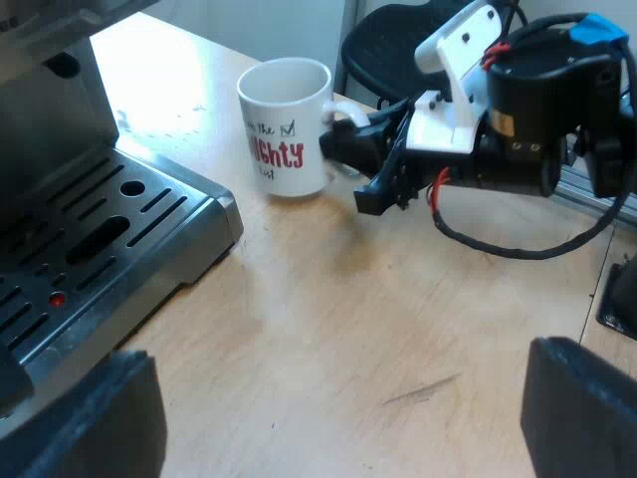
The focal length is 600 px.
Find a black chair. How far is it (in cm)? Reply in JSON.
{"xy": [398, 40], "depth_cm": 113.1}
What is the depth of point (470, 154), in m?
0.420
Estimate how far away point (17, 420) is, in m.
0.361
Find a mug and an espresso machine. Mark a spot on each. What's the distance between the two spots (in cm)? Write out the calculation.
Mug: at (284, 124), depth ≈ 48.7 cm
Espresso machine: at (60, 110), depth ≈ 45.3 cm
Offset across the image ≈ 16.4 cm
Depth offset = 48.7 - 45.3 = 3.4 cm
Straight-line distance = √(offset across the image² + depth offset²) = √(16.4² + 3.4²) = 16.7 cm
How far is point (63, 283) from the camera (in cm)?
40.9
